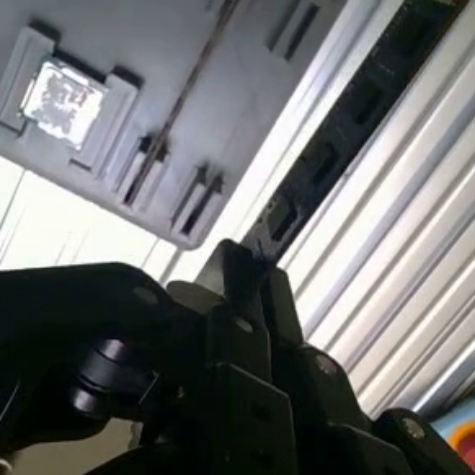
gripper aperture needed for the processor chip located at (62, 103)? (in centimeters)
3.6

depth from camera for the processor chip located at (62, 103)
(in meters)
0.336

